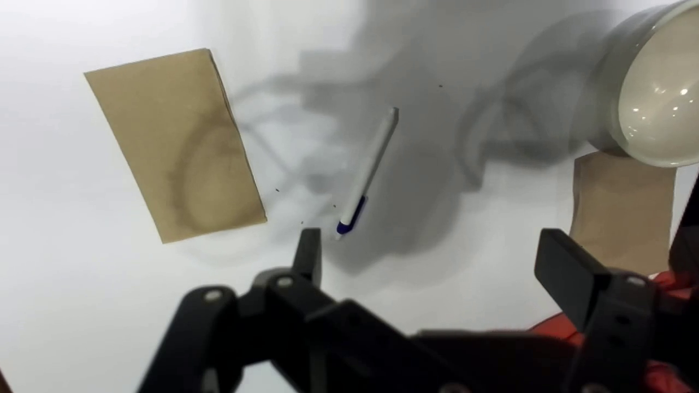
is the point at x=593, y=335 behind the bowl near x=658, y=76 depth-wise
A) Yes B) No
B
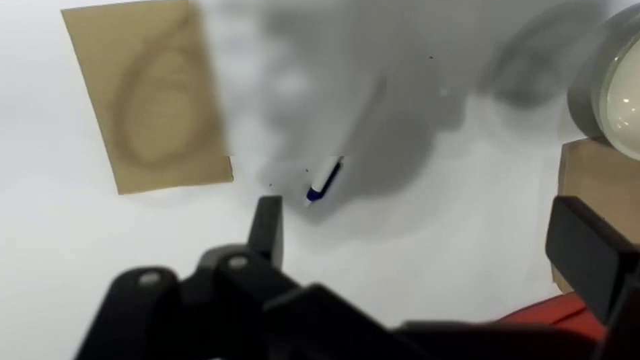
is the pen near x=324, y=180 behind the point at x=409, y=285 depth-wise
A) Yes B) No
B
